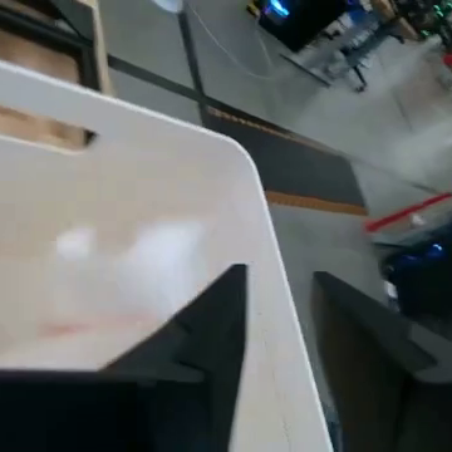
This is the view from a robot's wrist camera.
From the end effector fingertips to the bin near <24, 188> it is 223 mm.
